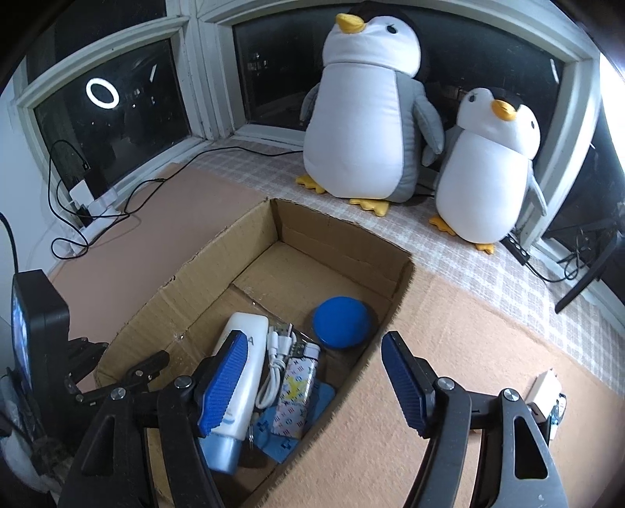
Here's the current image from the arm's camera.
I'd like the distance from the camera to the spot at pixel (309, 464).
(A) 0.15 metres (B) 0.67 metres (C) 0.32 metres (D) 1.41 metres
(A)
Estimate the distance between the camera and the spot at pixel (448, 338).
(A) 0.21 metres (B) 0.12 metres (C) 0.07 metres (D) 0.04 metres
(A)
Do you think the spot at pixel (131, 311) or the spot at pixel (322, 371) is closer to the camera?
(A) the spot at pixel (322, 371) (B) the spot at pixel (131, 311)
(A)
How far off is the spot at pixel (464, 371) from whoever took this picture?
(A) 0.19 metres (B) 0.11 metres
(A)
